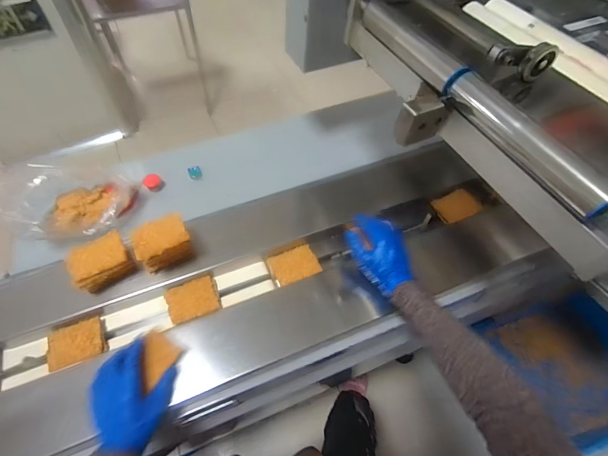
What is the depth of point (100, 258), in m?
0.553
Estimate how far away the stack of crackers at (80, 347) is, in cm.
56.4
